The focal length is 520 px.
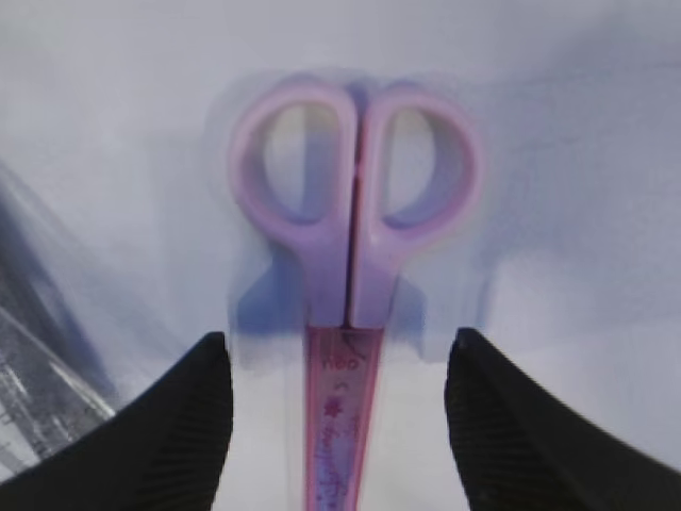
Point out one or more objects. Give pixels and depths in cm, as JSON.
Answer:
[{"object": "pink scissors", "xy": [351, 266], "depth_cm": 11.7}]

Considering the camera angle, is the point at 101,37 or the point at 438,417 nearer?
the point at 101,37

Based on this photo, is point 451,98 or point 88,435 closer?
point 88,435

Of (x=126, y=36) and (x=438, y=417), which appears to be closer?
(x=126, y=36)

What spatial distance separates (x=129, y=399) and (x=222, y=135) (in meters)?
0.073

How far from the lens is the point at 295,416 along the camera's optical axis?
13.7cm

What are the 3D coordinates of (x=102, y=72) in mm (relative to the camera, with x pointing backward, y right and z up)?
(-104, -47, 32)

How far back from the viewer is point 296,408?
136 millimetres

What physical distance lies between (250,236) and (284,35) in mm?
43

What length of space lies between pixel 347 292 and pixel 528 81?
5.9 centimetres

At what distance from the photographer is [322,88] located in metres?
0.106

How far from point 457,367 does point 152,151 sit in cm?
7.8

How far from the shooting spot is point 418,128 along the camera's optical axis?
0.110 metres

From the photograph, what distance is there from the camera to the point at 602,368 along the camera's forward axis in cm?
13.5

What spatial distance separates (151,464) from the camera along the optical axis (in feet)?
0.234

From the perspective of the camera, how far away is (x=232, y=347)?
0.422 ft

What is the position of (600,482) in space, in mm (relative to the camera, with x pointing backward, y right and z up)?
(-64, 31, -30)

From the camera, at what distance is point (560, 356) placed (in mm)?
133
